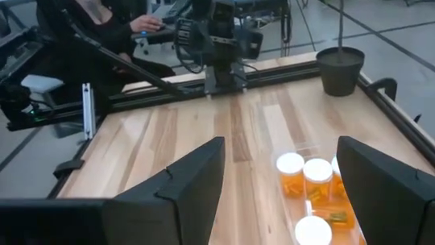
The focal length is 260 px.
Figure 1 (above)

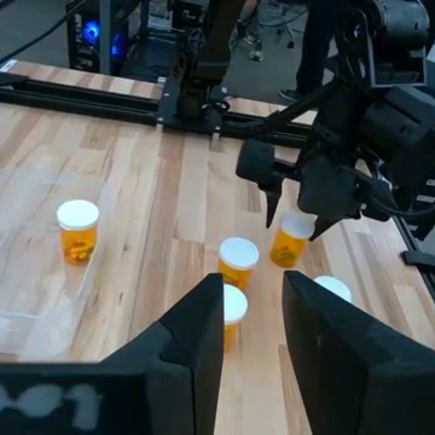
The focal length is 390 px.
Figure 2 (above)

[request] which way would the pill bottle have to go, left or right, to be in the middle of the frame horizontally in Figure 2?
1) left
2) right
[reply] 2
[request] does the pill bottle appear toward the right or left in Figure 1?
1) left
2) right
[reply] 2
